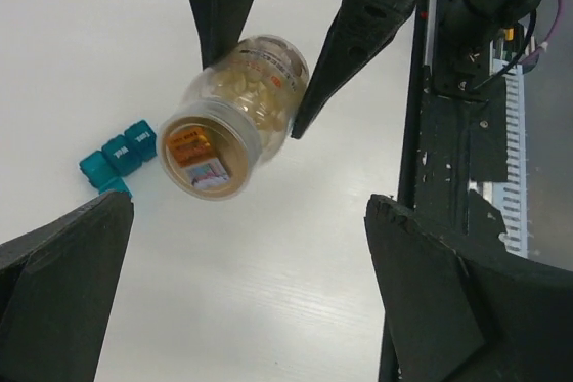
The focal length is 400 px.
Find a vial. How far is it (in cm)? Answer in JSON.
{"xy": [231, 122], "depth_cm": 15.7}
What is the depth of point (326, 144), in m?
0.474
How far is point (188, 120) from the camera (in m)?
0.153
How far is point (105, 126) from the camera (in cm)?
47.2
